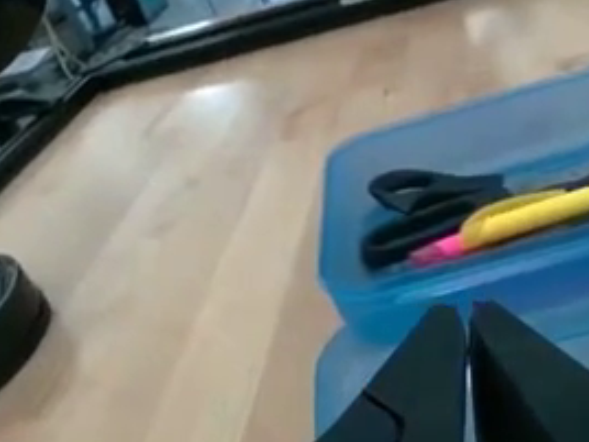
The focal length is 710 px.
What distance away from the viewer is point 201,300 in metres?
0.390

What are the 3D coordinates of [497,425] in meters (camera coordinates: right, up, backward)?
(0.024, -0.024, -0.082)

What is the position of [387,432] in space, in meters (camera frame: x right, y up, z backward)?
(0.009, -0.020, -0.066)

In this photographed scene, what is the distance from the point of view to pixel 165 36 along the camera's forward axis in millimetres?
871

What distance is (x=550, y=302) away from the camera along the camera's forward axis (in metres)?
0.279

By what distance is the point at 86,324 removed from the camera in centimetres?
41.4

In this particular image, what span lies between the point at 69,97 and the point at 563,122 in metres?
0.553

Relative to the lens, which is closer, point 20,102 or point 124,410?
point 124,410

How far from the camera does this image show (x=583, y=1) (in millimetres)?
550

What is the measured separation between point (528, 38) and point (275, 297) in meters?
0.307

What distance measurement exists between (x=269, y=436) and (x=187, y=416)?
0.147ft

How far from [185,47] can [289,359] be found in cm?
53.6

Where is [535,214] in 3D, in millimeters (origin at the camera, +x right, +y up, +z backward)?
(108, 3, -309)

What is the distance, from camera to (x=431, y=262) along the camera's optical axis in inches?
12.60

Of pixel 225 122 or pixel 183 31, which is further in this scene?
pixel 183 31

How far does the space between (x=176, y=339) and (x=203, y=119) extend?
297mm

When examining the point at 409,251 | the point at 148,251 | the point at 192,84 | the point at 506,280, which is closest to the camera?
the point at 506,280

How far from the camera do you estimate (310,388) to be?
30.4cm

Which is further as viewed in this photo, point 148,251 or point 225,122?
point 225,122

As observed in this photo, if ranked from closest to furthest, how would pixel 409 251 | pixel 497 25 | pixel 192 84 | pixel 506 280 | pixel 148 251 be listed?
pixel 506 280 < pixel 409 251 < pixel 148 251 < pixel 497 25 < pixel 192 84

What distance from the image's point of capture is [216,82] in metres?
0.697

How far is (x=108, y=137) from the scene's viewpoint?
2.210ft

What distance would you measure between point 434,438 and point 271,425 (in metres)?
0.240
